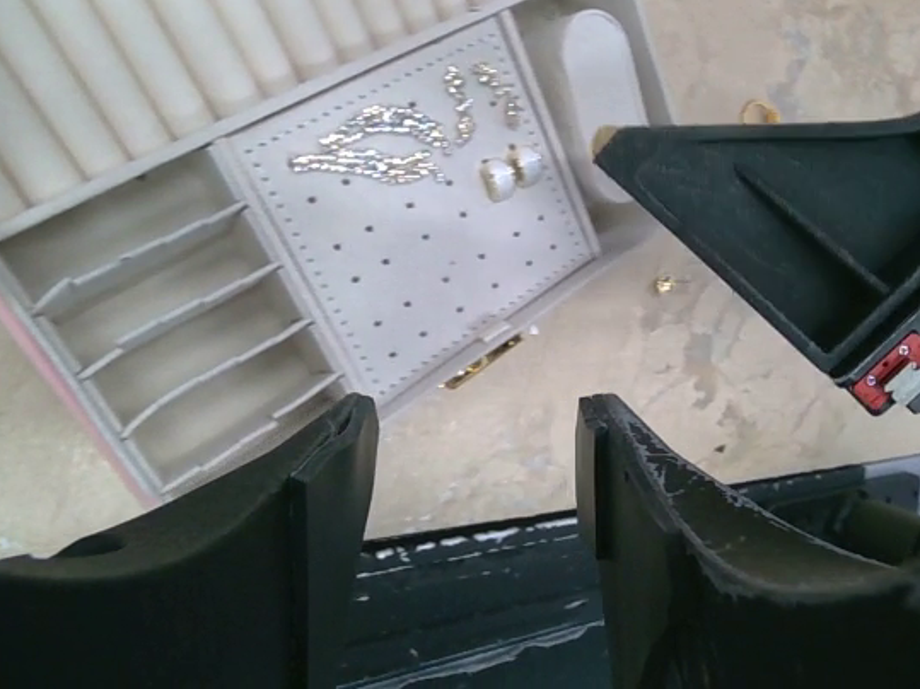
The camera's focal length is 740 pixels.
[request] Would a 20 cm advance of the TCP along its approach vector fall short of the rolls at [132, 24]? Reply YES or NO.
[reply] NO.
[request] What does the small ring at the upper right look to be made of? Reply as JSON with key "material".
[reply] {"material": "gold-colored metal"}
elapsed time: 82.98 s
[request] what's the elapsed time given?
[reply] 82.98 s
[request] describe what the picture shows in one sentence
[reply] A wrist or gripper camera view of black gripper fingers over an open, light-colored jewelry box holding sparkly earrings, with a gold-colored ring and another small gold-colored piece on the mottled beige surface beside it.
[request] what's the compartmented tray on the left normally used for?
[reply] It's normally used for storing and organizing jewelry.
